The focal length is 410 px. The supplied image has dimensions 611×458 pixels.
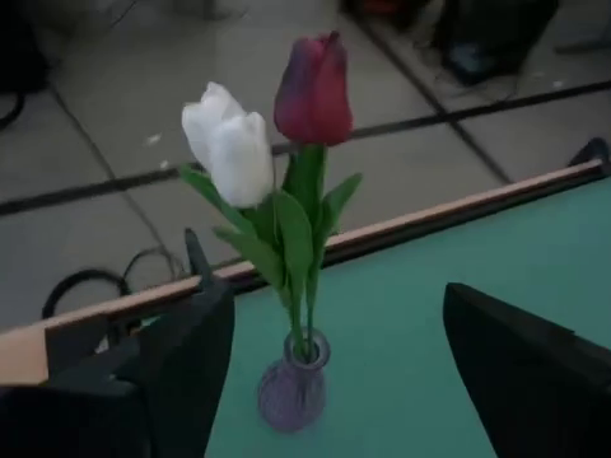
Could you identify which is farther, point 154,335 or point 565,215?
point 565,215

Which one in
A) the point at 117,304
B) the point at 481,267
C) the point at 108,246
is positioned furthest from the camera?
the point at 108,246

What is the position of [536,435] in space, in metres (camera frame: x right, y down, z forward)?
(0.041, 0.036, 0.071)

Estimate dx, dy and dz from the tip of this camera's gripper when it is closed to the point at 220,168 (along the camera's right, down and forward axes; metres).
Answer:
(-0.046, -0.046, 0.068)

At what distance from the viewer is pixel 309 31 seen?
8.772 ft

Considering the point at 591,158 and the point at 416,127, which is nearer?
the point at 591,158

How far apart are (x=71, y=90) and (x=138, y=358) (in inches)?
92.79

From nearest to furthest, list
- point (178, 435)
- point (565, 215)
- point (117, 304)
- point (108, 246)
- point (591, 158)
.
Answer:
point (178, 435) < point (117, 304) < point (565, 215) < point (591, 158) < point (108, 246)

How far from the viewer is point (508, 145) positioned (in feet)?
7.279

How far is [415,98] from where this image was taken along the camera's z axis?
2375mm

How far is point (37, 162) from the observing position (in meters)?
1.721

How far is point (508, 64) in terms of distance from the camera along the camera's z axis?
8.413 feet

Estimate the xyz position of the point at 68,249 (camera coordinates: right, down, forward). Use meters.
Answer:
(-0.865, 0.077, 1.490)

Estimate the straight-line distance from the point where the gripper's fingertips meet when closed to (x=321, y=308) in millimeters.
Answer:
387

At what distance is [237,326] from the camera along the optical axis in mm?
459

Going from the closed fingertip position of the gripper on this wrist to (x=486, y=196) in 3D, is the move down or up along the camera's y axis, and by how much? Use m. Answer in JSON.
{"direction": "up", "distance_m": 0.069}

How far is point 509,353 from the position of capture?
78 millimetres

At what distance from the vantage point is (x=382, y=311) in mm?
496

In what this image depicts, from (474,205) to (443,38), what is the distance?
2424mm

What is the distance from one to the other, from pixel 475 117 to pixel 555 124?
506 millimetres

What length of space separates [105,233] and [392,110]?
62.47 inches

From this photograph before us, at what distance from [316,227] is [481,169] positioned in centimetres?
205.3

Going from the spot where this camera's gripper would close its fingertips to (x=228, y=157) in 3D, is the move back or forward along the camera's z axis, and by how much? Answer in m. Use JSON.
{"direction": "forward", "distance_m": 0.064}

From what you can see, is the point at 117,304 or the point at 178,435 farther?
the point at 117,304

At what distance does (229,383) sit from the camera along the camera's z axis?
420mm

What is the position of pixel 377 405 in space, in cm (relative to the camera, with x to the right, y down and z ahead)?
(7.5, 18.4, 42.7)

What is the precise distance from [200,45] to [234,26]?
31.4cm
